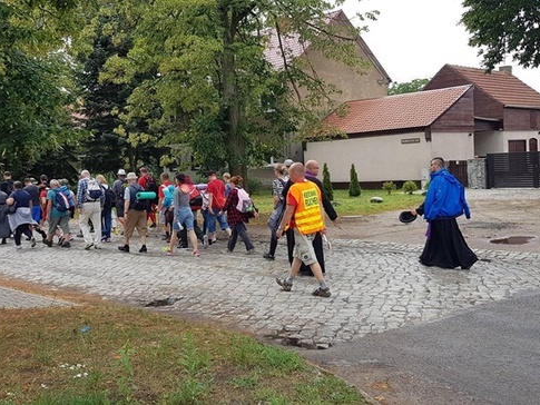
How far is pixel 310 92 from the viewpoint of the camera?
21624 millimetres

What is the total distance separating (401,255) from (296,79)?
9434mm

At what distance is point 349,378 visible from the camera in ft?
18.0

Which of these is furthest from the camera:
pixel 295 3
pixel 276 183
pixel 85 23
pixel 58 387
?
pixel 295 3

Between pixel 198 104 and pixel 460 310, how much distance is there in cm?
1316

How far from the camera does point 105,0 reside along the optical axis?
17582 mm

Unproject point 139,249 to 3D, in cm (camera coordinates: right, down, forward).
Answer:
(-281, 102, 1446)

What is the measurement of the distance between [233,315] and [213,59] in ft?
39.2

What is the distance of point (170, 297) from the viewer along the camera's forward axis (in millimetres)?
9173

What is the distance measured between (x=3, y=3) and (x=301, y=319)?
4.47m

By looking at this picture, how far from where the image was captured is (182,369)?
522 centimetres

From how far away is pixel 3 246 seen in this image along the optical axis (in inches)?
657

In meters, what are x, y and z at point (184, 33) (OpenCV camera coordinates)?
(-2.28, -4.49, 17.81)

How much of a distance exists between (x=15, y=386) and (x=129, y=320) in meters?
2.11

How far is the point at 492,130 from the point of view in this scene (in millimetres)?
38052

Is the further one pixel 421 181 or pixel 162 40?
pixel 421 181

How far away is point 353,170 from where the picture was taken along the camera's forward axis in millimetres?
29512

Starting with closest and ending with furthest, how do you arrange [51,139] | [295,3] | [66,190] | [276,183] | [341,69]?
[51,139], [276,183], [66,190], [295,3], [341,69]

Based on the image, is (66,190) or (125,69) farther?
(125,69)

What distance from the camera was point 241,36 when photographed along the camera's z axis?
66.6ft

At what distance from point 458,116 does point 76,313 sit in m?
28.7

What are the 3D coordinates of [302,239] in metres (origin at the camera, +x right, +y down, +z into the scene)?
(0.42, 0.48, 8.69)

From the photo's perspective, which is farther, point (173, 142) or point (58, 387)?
point (173, 142)
